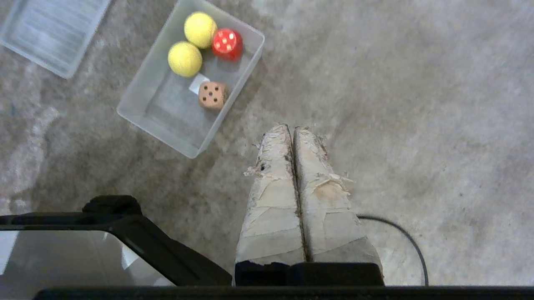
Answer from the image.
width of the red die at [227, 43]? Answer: 6.0 centimeters
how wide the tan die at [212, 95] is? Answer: 5.7 centimeters
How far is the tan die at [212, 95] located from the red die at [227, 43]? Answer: 10.3 centimeters
